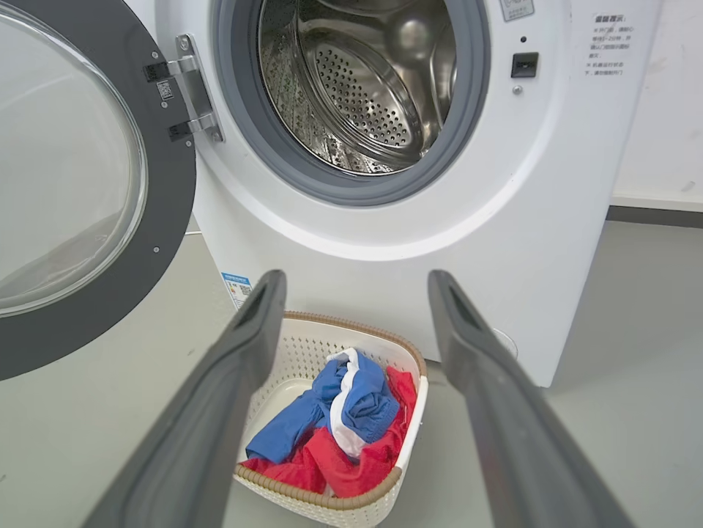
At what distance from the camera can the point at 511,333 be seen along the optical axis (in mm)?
516

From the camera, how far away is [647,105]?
2.481 ft

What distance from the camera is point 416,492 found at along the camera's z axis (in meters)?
0.493

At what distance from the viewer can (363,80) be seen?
76.7 cm

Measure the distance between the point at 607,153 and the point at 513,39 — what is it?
139 mm

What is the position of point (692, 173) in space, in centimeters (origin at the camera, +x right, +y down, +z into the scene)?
(77.8, -20.7, 79.4)

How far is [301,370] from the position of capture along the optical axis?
642 mm

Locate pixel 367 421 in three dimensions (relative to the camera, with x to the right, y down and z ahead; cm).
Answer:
(1.9, 19.5, 44.9)

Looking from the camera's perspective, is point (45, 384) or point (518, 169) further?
point (45, 384)

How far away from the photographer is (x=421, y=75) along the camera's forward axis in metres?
0.719

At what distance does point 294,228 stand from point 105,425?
1.649 ft

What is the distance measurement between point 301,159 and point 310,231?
4.35 inches

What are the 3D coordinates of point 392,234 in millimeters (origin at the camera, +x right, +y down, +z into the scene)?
(58, -43, 514)

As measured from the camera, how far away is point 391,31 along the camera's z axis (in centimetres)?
69.5

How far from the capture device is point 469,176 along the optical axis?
0.423 metres

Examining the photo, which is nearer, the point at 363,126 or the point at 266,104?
the point at 266,104

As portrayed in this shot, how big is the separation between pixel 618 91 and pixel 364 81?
1.847ft

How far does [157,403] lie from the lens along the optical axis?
0.669 meters

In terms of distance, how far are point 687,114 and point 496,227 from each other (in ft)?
2.252

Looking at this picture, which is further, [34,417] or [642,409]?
[34,417]

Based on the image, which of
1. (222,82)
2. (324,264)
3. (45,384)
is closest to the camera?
(222,82)

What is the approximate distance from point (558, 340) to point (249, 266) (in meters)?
0.515

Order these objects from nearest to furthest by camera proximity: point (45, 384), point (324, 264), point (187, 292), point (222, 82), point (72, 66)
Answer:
point (72, 66) < point (222, 82) < point (324, 264) < point (45, 384) < point (187, 292)
